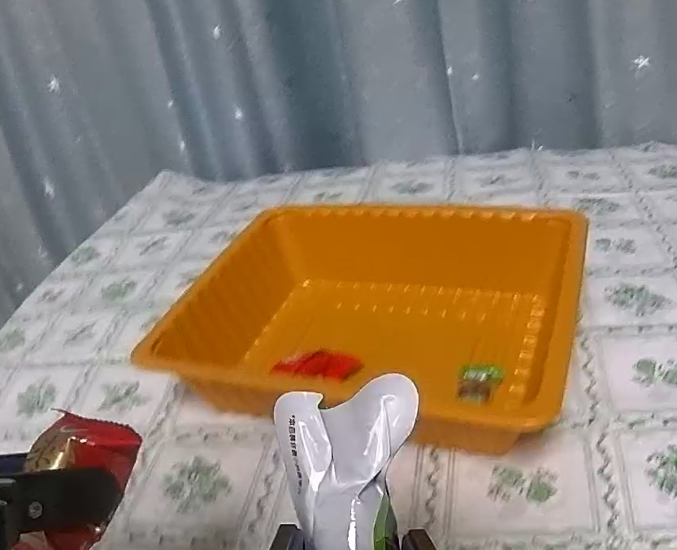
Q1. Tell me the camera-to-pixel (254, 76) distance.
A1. 835 millimeters

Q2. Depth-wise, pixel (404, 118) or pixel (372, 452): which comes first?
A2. Pixel (372, 452)

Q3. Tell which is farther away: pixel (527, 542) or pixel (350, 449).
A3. Pixel (527, 542)

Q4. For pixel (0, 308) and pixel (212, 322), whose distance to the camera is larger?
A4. Pixel (0, 308)

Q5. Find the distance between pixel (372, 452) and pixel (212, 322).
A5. 328 millimeters

